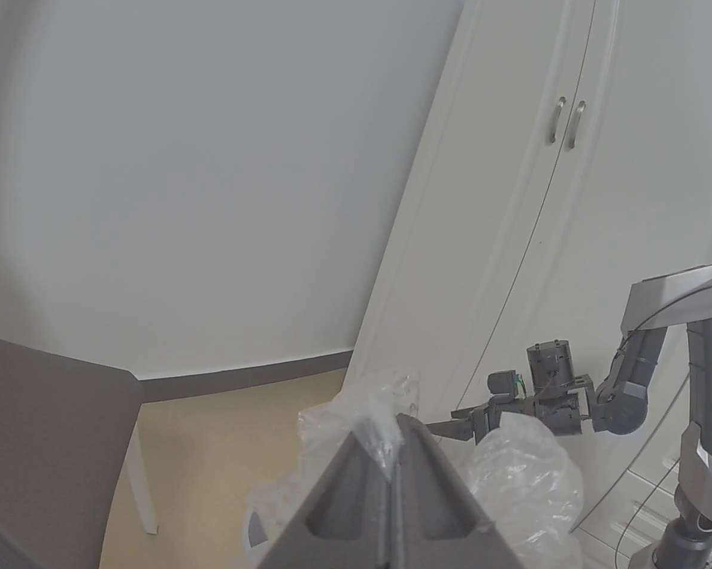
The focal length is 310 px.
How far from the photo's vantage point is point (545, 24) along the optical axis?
507mm

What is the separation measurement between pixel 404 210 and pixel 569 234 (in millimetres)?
447

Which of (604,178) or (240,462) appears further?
(240,462)

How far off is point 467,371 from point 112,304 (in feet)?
2.951

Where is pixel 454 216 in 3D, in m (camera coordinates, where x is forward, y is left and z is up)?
(0.735, -0.245, 0.170)

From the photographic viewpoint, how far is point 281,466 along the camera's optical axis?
0.801m

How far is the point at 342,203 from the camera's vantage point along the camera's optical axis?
0.999 m

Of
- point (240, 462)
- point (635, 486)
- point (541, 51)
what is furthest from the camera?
point (240, 462)

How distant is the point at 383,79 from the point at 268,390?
3.738ft

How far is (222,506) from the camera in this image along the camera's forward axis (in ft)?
2.084

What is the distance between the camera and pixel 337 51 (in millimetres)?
746

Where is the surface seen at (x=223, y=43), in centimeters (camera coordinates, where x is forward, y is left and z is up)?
(58.0, 32.7, 55.8)

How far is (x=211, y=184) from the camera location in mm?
726

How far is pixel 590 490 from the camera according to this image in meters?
0.474

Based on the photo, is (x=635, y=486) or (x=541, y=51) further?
(x=541, y=51)

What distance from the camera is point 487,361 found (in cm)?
67.0

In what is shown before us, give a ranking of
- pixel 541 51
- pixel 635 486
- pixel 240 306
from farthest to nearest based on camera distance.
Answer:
pixel 240 306
pixel 541 51
pixel 635 486

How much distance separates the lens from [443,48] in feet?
3.046

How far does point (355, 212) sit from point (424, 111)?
46.1 cm

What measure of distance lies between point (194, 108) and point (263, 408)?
35.72 inches

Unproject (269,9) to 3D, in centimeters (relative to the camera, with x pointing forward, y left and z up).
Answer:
(59.3, 23.3, 67.6)

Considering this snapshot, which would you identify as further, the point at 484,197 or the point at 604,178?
the point at 484,197

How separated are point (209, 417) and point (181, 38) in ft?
3.343
